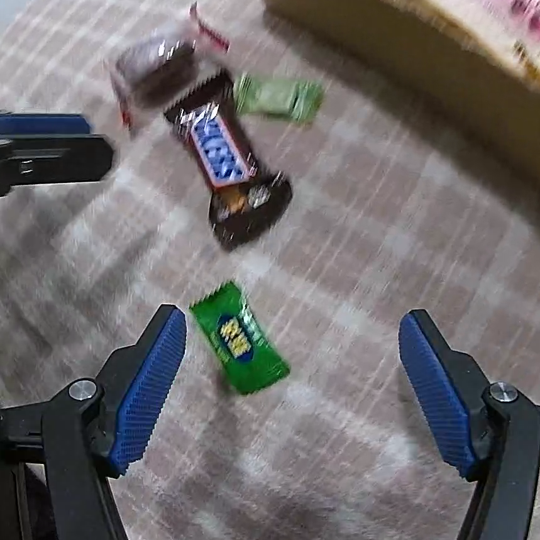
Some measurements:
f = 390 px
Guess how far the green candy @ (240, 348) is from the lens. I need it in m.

roughly 0.153m

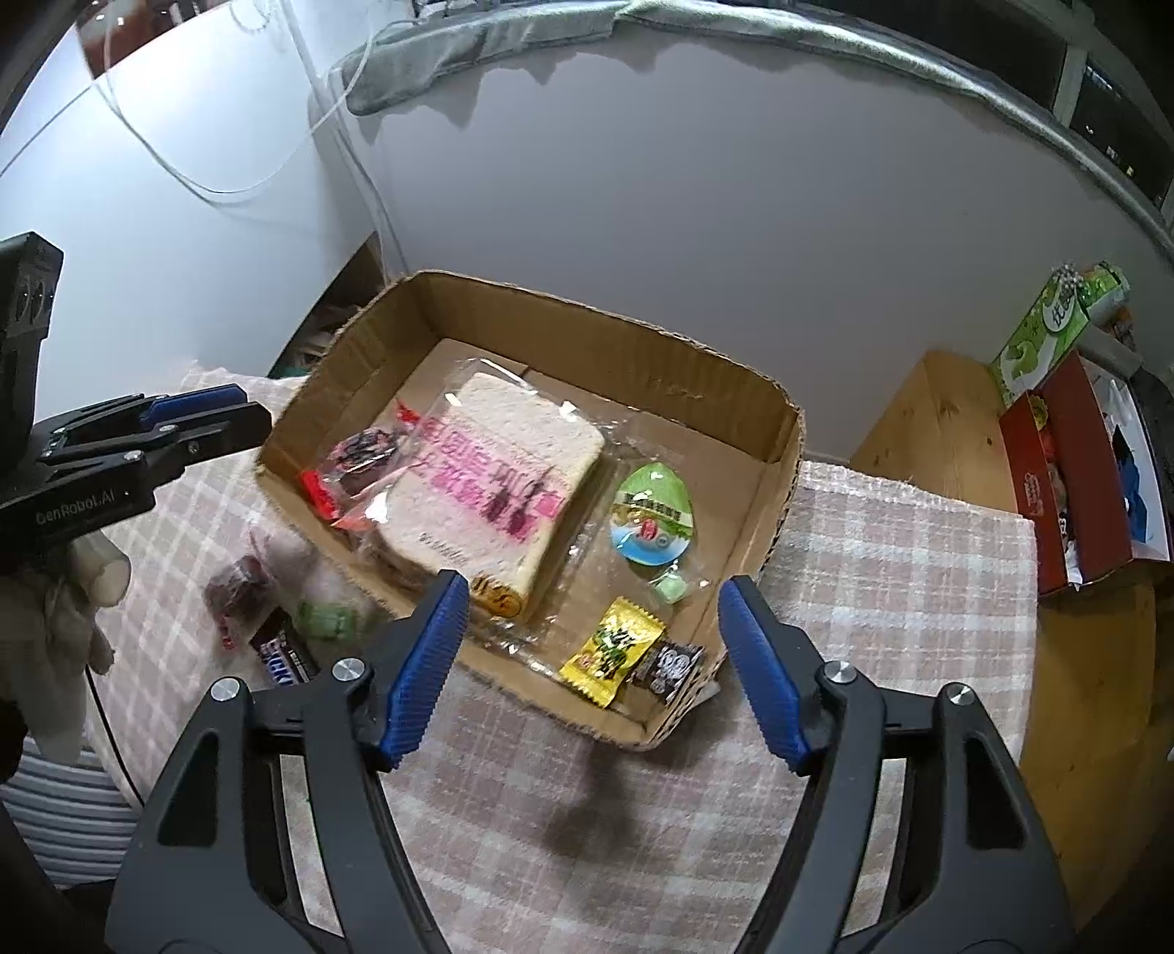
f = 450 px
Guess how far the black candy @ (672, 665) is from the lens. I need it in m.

roughly 0.167m

